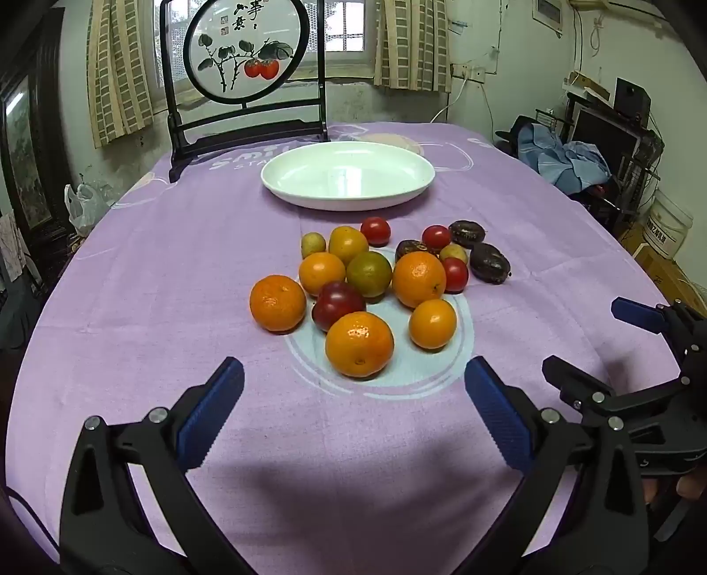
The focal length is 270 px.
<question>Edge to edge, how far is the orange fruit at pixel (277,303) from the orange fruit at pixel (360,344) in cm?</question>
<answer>3.7</answer>
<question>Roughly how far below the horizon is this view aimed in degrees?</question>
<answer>46</answer>
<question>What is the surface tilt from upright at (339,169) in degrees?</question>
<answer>86</answer>
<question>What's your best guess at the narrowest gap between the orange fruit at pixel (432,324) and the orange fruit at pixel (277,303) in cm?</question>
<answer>7.7</answer>
